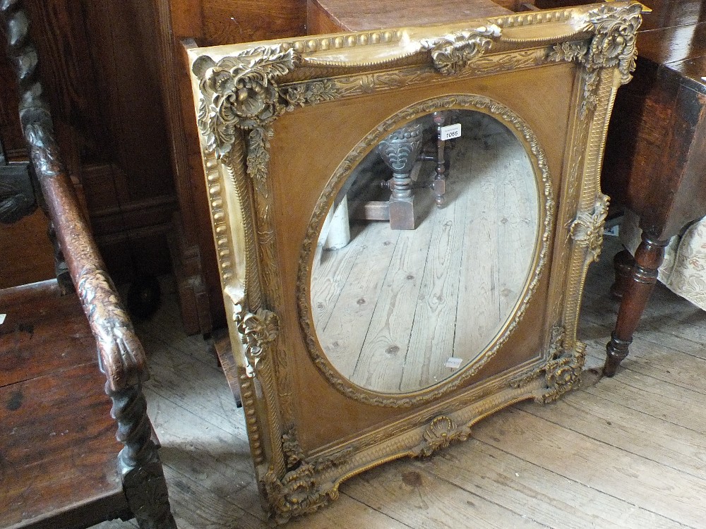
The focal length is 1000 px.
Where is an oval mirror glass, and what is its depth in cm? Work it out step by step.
Position in the image: (426, 251)
Edges: (361, 386), (490, 116)
Size in the image = √((490 − 361)² + (386 − 116)²) = 299 px
Real size ≈ 51.6 cm
Distance from the camera = focal length × real size ÷ size in the image = 1000 × 51.6 ÷ 299 = 172.6 cm
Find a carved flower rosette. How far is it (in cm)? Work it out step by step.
Position in the image: (241, 93)
Edges: (202, 134), (282, 49)
Size in the image = √((282 − 202)² + (134 − 49)²) = 117 px
Real size ≈ 16.2 cm
Distance from the camera = focal length × real size ÷ size in the image = 1000 × 16.2 ÷ 117 = 138.5 cm
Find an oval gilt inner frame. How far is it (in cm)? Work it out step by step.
Position in the image: (337, 185)
Edges: (345, 395), (500, 103)
Size in the image = √((500 − 345)² + (395 − 103)²) = 331 px
Real size ≈ 55.2 cm
Distance from the camera = focal length × real size ÷ size in the image = 1000 × 55.2 ÷ 331 = 166.8 cm
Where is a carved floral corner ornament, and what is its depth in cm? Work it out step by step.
Position in the image: (301, 480)
Edges: (274, 513), (349, 447)
Size in the image = √((349 − 274)² + (513 − 447)²) = 100 px
Real size ≈ 17.3 cm
Distance from the camera = focal length × real size ÷ size in the image = 1000 × 17.3 ÷ 100 = 173.0 cm
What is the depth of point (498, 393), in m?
1.952
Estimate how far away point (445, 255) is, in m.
1.750
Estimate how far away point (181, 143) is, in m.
1.847
